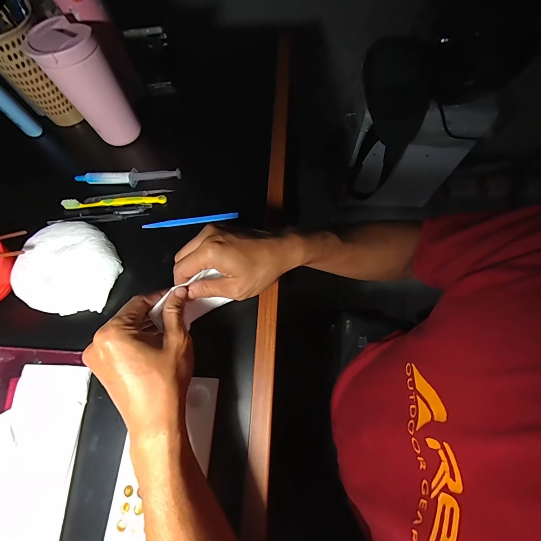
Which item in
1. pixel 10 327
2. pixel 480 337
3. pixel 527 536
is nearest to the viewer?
pixel 527 536

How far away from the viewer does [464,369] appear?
219 mm

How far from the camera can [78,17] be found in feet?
1.228

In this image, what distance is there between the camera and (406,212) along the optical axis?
1.267 metres

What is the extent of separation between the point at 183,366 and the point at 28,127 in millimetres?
512

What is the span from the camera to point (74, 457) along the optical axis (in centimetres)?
30.7

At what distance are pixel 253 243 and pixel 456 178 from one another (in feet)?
4.104

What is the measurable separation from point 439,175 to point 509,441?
110.3cm

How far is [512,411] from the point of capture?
176mm

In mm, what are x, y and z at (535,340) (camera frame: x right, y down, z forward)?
(173, 45, 180)

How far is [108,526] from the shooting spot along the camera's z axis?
0.278 meters

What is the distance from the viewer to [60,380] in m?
0.326

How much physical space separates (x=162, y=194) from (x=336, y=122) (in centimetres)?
75.6

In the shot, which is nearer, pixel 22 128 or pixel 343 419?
pixel 343 419

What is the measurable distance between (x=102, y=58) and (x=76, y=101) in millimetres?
77

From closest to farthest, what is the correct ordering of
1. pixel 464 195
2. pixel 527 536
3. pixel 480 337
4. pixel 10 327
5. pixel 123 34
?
pixel 527 536, pixel 480 337, pixel 10 327, pixel 123 34, pixel 464 195

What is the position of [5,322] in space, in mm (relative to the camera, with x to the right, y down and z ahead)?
(-353, 68, 370)

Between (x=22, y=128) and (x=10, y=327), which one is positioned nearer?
(x=10, y=327)

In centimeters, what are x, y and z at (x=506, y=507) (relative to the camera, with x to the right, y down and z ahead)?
(13.9, 13.9, 16.4)

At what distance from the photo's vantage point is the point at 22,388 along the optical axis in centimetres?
32.7

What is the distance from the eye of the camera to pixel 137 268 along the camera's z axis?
39.5 cm

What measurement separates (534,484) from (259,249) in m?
0.245
